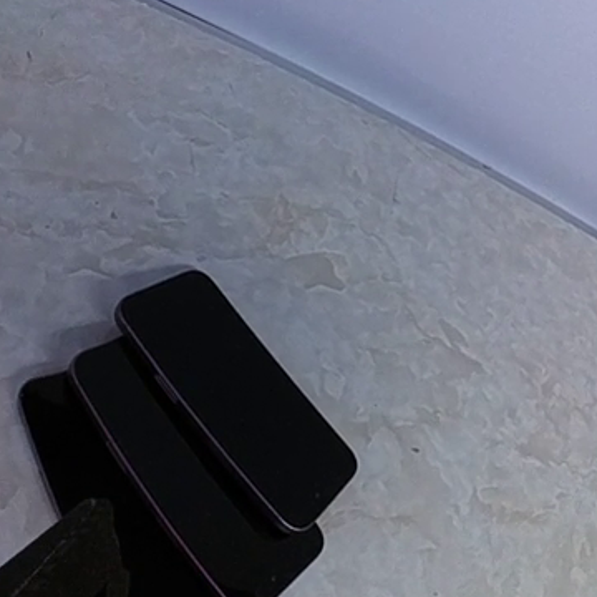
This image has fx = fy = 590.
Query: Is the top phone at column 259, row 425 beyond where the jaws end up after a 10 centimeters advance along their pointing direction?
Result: yes
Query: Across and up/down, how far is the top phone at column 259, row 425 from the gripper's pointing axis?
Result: Go 0.051 meters left and 0.121 meters down.
